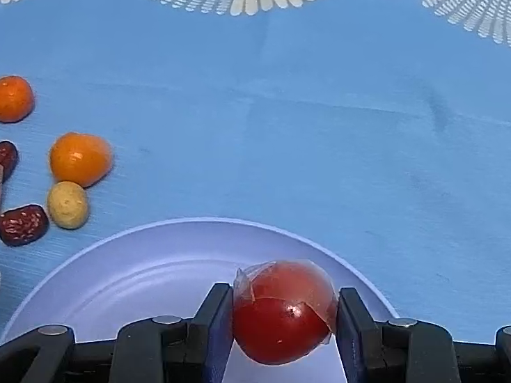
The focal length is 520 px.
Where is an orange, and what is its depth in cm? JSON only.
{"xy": [79, 157], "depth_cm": 29.9}
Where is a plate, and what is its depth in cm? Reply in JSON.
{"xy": [149, 270], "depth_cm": 26.3}
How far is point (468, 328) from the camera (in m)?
0.256
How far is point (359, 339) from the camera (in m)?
0.104
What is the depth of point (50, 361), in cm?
7.6
